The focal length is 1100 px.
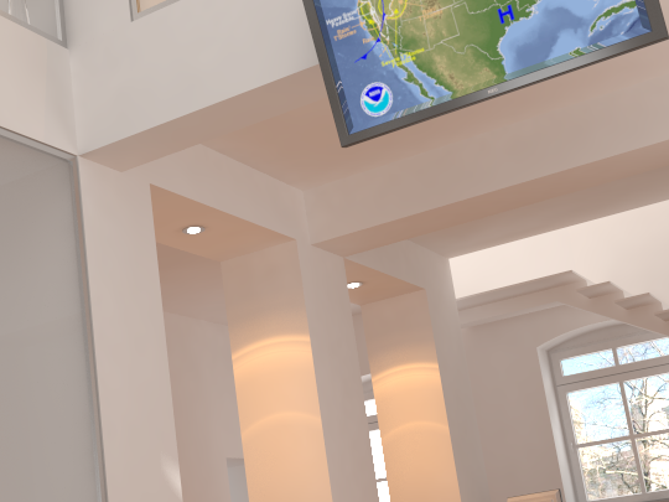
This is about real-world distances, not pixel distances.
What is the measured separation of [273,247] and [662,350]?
6388mm

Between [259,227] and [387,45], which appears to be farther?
[259,227]

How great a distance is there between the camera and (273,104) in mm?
5343

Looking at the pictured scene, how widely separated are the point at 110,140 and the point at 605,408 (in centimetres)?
855

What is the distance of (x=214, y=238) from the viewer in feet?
23.8

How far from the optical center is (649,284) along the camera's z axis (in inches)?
414

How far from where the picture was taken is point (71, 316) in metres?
5.24

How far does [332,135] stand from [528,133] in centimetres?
126

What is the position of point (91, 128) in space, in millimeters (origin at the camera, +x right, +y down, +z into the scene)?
(-1244, -626, 5579)

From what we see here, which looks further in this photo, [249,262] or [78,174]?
[249,262]

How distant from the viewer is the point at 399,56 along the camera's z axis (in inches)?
183

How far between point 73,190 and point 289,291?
2295 millimetres

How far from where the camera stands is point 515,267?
11.2m

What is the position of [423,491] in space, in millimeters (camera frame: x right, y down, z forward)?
(736, 2002, 9137)

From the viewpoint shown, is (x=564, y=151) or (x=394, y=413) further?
(x=394, y=413)

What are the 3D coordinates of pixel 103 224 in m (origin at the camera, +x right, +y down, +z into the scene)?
(-1.19, -0.13, 5.63)

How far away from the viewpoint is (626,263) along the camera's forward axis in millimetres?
10651

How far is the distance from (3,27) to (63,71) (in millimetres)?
437

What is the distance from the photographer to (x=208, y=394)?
35.7 ft

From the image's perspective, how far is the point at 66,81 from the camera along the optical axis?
18.6 feet

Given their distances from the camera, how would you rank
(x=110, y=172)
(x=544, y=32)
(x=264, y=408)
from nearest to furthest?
(x=544, y=32) < (x=110, y=172) < (x=264, y=408)

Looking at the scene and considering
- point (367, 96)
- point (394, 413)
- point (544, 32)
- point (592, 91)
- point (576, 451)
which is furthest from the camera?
point (576, 451)

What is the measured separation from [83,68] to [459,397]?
5.03m
